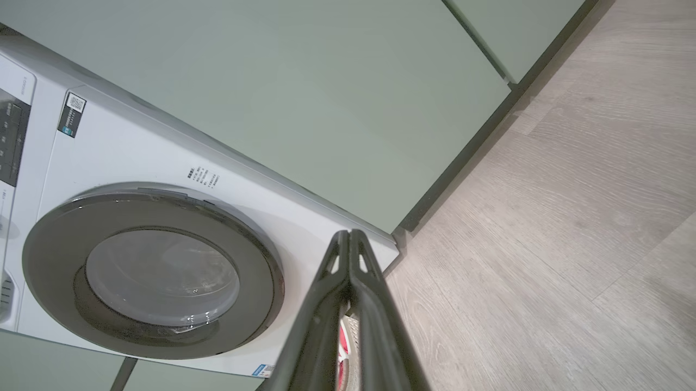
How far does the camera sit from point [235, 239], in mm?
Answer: about 543 mm
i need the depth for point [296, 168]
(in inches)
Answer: about 21.7 in
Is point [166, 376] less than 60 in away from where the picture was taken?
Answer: yes
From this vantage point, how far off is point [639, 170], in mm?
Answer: about 410 mm
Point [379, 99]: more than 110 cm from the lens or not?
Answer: no
